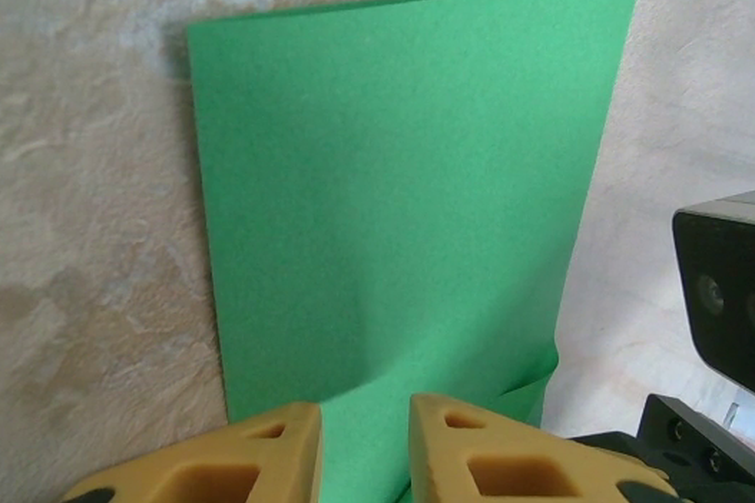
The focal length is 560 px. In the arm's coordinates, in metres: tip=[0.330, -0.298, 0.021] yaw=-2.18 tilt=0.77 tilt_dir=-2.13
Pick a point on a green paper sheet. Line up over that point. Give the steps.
Green paper sheet: at (398, 151)
Spot straight below the gripper: (341, 406)
Offset right in the image ≈ 0.009 m
Offset up in the image ≈ 0.044 m
Image right, in the arm's axes = (cos(yaw), sin(yaw)) = (cos(-2.18), sin(-2.18)) = (-0.572, -0.820)
Image up, in the arm's axes = (-sin(yaw), cos(yaw)) = (0.820, -0.572)
Move = offset right · image right + offset up · image up = 0.009 · (-0.572, -0.820) + 0.044 · (0.820, -0.572) = (0.031, -0.033) m
Target = tip + move = (0.330, -0.298) + (0.031, -0.033) = (0.361, -0.331) m
Length of the move = √(0.031² + (-0.033)²) = 0.045 m
Lined up to begin with (within 0.02 m)? 0.045 ≥ 0.02, so no
